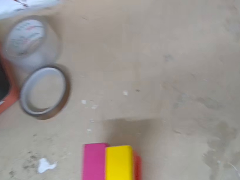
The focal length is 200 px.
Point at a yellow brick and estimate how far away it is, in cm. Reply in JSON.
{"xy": [120, 175], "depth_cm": 21.7}
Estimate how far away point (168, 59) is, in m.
0.320
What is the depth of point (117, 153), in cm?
22.6
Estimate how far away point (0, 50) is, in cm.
40.5
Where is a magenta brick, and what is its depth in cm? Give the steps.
Position in the image: (93, 172)
Edges: (82, 172), (105, 173)
Size in the image = √((105 − 82)² + (173 − 172)²) = 23 px
Actual size ≈ 2.7 cm
Depth = focal length × actual size / size in the image = 200 × 2.7 / 23 = 23.5 cm
